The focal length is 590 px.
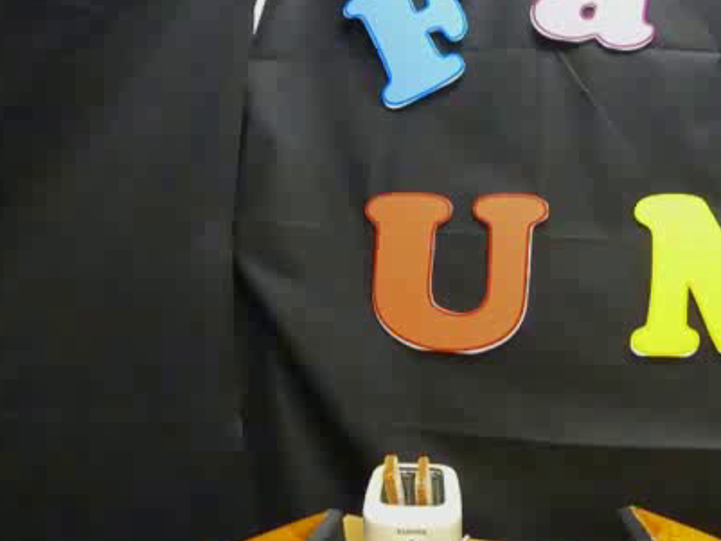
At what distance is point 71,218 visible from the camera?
83.3 cm

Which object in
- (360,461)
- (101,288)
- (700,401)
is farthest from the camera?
(360,461)

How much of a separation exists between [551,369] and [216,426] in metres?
0.611

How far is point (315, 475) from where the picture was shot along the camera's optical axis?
101.8 centimetres

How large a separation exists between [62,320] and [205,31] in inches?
25.15

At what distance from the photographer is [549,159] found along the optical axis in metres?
0.899

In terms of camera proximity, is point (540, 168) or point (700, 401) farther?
point (540, 168)

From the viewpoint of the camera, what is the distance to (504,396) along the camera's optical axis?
892 millimetres

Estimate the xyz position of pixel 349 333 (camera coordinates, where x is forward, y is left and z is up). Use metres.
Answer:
(0.990, 0.021, -0.123)

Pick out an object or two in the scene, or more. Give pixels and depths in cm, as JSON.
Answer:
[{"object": "toaster", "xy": [414, 513], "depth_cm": 61.2}]

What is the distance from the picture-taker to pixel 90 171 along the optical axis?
2.804 ft

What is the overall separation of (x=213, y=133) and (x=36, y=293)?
0.457 m

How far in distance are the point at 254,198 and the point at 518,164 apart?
485 mm

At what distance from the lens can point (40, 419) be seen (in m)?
0.774

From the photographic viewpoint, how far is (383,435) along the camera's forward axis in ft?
3.132

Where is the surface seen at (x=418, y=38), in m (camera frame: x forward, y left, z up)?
(1.001, -0.088, 0.497)

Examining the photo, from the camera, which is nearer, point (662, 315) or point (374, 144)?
point (662, 315)

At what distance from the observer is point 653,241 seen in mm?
827
